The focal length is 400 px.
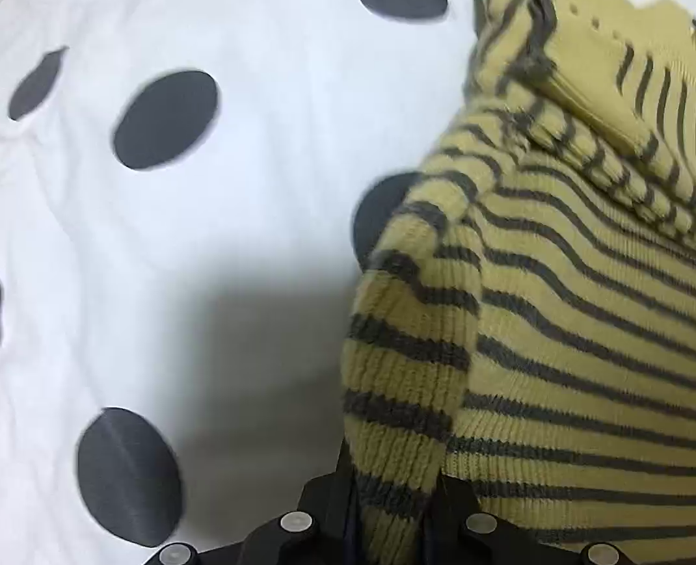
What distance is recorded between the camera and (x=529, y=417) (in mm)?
122

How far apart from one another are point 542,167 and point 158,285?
163mm

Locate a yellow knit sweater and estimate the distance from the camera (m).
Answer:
(622,374), 0.136 m

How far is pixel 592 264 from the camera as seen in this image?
143 millimetres

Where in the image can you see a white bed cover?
(69,244)

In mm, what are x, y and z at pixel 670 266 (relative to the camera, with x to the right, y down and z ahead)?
(155, -14, 151)

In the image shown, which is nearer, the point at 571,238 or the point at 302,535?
the point at 302,535

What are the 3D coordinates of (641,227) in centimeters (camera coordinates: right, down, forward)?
(13.5, -3.1, 15.3)

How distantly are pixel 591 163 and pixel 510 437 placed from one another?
11.8 centimetres

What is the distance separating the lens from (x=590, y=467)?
0.398ft

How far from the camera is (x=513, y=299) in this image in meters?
0.129

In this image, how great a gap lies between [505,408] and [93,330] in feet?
0.548

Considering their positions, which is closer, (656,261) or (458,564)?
(458,564)

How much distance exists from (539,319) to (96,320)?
7.00 inches

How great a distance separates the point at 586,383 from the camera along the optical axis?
13.2 cm

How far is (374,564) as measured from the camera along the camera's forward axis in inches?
2.83

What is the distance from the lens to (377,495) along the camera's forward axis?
0.250ft

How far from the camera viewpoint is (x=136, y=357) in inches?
5.85
